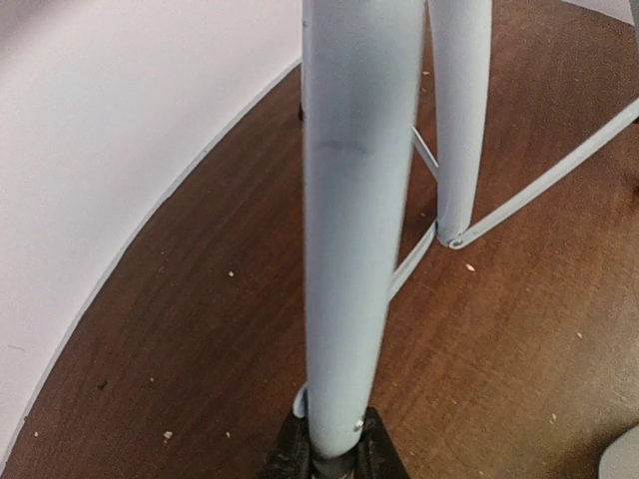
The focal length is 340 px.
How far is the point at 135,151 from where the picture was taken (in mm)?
302

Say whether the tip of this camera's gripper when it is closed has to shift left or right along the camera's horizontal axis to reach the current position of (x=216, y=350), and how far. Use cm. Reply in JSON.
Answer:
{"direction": "left", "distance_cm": 8.4}

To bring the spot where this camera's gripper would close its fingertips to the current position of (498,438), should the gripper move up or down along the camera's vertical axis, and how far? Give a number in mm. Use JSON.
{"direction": "down", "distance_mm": 58}

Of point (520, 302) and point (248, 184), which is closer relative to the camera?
point (520, 302)

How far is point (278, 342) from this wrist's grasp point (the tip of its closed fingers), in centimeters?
13.5

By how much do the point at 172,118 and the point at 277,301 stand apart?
0.777 ft

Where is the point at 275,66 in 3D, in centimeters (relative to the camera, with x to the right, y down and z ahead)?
(-6.8, -23.7, 38.8)

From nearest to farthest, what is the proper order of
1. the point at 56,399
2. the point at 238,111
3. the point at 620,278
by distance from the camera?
the point at 620,278
the point at 56,399
the point at 238,111

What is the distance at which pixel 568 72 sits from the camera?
269 millimetres

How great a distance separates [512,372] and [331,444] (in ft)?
0.515

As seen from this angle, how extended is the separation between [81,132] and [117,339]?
19.9 centimetres

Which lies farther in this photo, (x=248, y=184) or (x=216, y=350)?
(x=248, y=184)

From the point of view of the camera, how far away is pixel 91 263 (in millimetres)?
306

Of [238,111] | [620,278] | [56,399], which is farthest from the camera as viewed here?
[238,111]

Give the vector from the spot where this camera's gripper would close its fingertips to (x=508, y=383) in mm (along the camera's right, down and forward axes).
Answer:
(108, 28, 79)

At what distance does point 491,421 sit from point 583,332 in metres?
0.083

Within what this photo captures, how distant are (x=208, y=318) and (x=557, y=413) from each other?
25.3 centimetres

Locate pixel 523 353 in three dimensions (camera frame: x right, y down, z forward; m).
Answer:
(0.120, 0.064, 0.177)

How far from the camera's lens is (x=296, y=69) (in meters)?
0.380

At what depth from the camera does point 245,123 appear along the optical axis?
0.350 m

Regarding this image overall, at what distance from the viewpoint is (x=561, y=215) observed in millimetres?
208

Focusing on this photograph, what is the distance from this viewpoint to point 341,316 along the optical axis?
0.151 ft

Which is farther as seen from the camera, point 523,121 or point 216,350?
point 523,121

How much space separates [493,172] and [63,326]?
0.457 metres

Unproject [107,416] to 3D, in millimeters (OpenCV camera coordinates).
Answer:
(-195, 148, 229)

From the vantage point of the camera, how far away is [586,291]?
0.179 metres

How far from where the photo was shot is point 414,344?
0.200 m
